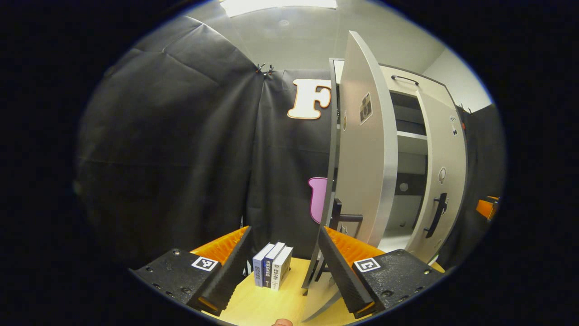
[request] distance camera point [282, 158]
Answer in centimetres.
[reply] 73.9 cm.
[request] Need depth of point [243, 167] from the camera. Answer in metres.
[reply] 0.661 m.
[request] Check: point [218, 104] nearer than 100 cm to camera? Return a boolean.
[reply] True
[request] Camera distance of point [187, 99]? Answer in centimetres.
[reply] 32.4 cm.
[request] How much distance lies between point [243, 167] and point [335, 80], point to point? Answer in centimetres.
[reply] 56.1 cm.
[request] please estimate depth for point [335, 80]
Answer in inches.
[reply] 13.8 in.
